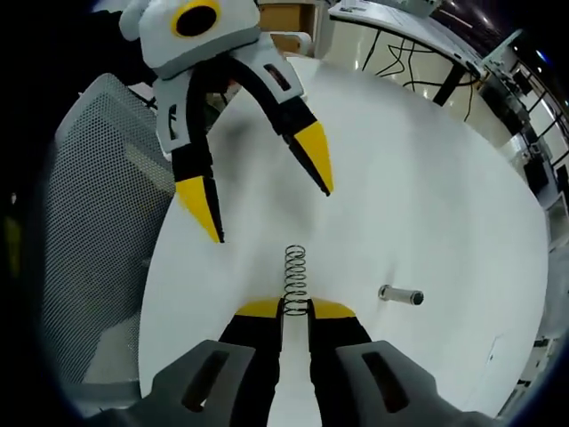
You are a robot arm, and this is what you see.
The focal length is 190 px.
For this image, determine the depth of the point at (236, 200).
Its depth is about 193 millimeters.

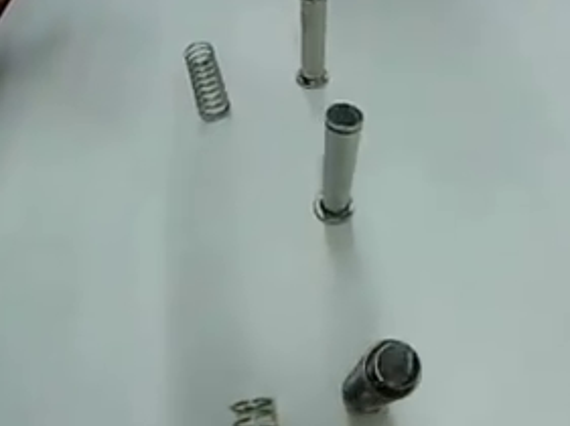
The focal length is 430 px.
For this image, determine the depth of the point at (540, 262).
Its depth is about 167 millimeters.

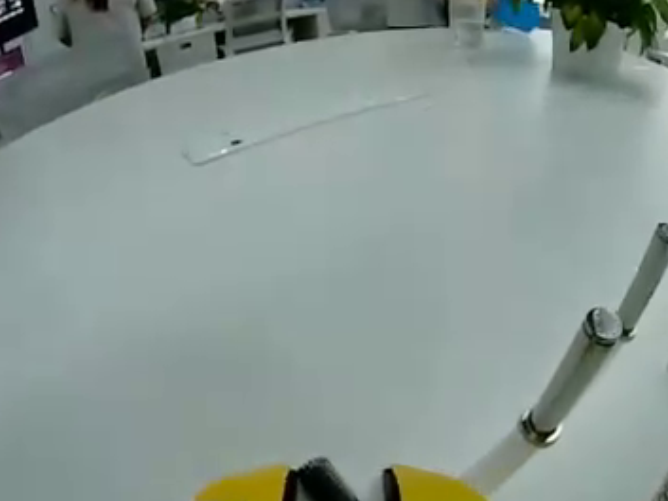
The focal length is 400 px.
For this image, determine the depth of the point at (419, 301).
Its depth is about 183 millimeters.

